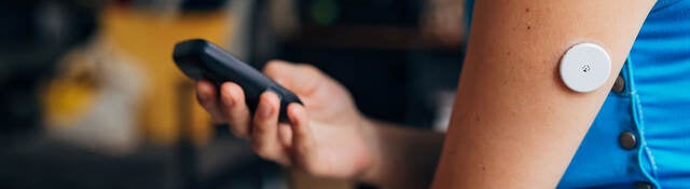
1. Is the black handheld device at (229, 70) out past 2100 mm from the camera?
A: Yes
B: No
B
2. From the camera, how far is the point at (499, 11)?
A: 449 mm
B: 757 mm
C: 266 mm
B
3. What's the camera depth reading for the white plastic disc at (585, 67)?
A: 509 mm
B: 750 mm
B
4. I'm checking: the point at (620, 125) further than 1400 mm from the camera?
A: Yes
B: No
B
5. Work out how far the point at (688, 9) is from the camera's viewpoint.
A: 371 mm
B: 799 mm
B
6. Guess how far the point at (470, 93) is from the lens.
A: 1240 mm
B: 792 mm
B
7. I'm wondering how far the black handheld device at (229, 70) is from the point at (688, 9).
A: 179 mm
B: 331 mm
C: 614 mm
B
